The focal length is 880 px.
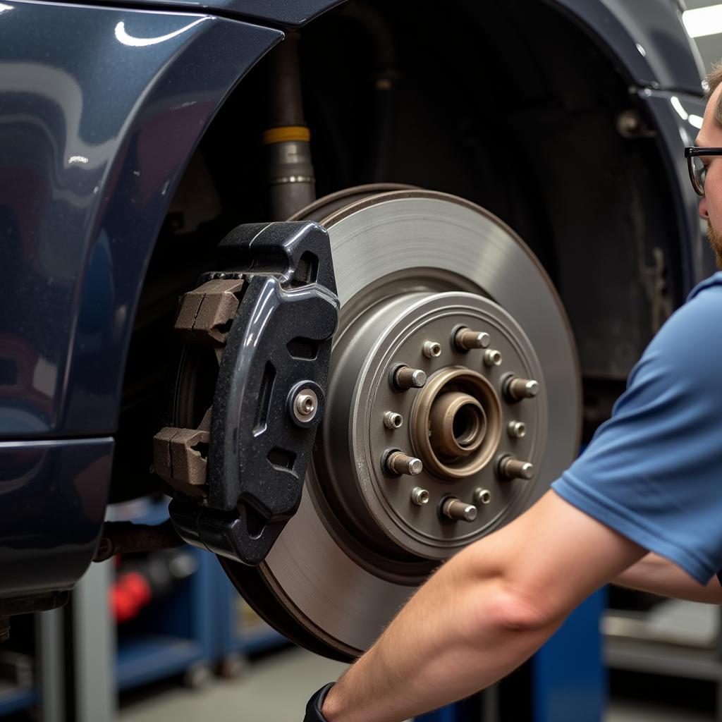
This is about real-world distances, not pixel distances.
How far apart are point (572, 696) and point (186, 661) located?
176 centimetres

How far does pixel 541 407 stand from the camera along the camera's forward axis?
2.55ft

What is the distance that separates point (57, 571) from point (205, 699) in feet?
8.05

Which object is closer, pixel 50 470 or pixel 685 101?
pixel 50 470

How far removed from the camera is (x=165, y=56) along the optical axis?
530 mm

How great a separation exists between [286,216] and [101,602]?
1785 mm

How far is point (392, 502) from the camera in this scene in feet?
2.21

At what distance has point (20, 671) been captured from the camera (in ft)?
7.38

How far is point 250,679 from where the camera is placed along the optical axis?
2.98 m

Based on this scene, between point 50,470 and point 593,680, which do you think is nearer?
point 50,470

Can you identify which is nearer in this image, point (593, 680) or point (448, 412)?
point (448, 412)

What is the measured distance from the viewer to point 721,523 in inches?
19.8

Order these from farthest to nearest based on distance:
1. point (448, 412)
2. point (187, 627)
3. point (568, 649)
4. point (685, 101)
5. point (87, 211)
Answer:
1. point (187, 627)
2. point (568, 649)
3. point (685, 101)
4. point (448, 412)
5. point (87, 211)

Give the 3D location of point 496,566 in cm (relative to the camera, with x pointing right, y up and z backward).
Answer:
(8, -12, -53)

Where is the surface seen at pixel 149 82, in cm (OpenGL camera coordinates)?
(-13, 17, -52)

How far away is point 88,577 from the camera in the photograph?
2.18 m

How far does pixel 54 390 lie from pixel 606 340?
0.67 meters

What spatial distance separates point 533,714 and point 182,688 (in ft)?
6.22

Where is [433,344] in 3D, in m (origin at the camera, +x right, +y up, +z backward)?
(0.06, 0.01, -0.69)

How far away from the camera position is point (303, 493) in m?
0.67

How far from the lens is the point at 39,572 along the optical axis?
528 mm

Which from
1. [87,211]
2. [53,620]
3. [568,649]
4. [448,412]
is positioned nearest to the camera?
[87,211]

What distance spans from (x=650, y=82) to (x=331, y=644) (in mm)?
607
